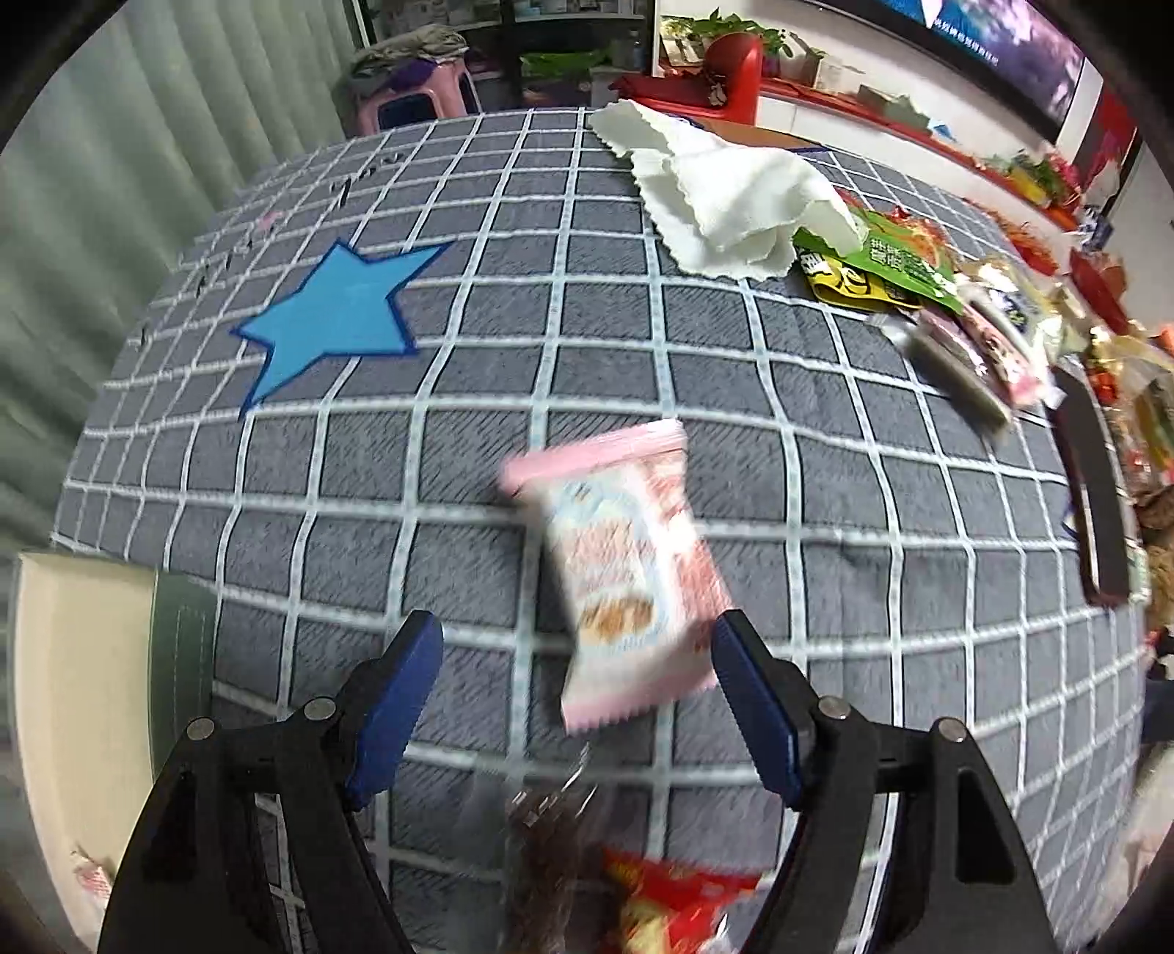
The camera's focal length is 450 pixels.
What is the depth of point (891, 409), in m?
0.155
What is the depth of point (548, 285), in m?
0.181
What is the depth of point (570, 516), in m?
0.124
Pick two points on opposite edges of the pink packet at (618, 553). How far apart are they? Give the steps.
Physical span ~ 7.9 cm
Edge pixels: (588, 440), (658, 703)
Span in pixels = sqrt((658 - 588)**2 + (703 - 440)**2) = 272 px
